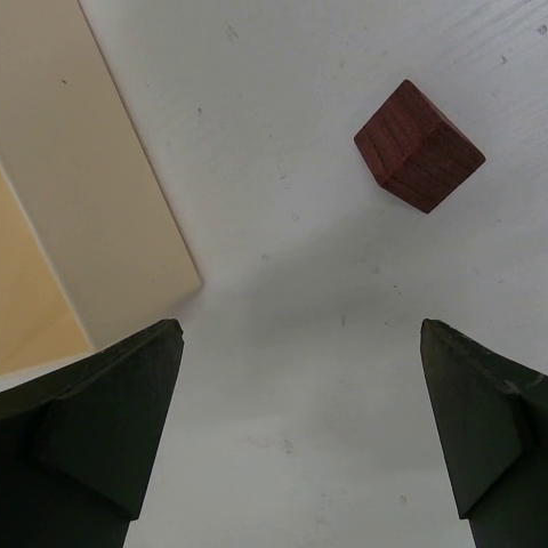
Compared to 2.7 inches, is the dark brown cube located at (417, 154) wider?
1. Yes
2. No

2. No

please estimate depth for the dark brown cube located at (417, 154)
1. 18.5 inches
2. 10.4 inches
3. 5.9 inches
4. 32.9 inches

3. 5.9 inches

